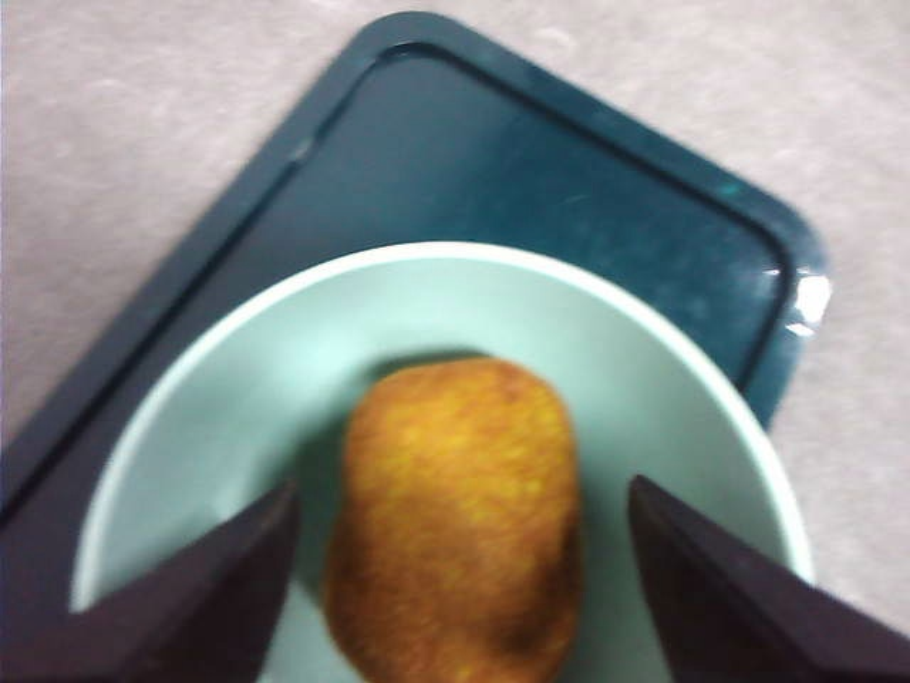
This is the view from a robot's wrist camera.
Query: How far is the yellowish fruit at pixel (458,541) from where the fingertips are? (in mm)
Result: 9 mm
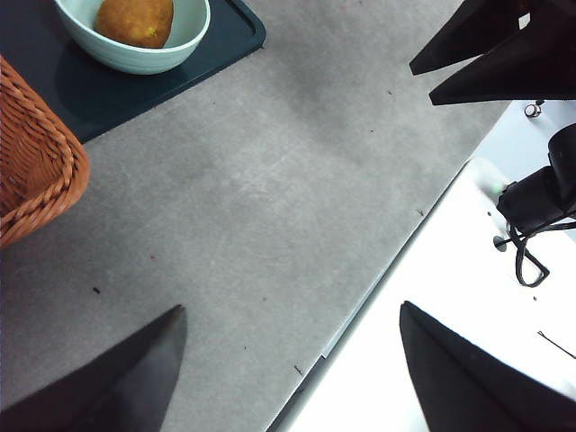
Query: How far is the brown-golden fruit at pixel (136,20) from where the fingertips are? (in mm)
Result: 306 mm
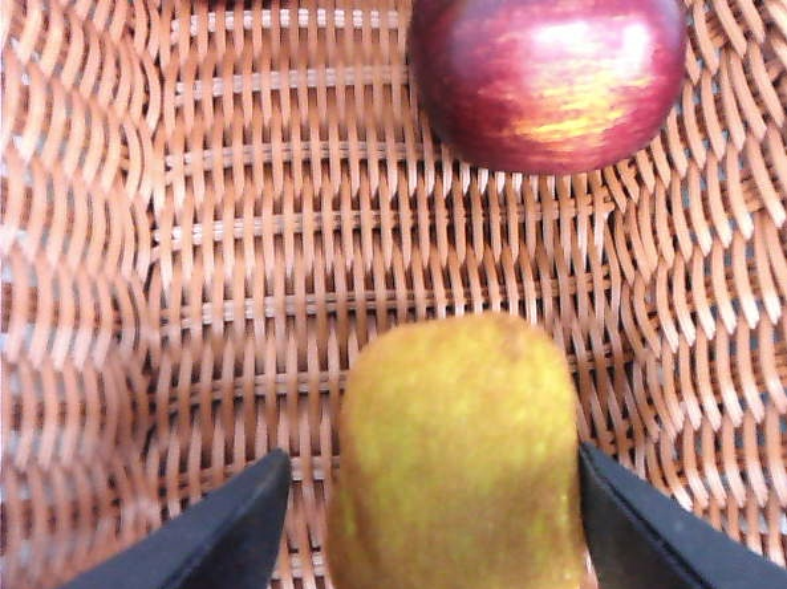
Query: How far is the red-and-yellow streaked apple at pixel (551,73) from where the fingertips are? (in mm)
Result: 86 mm
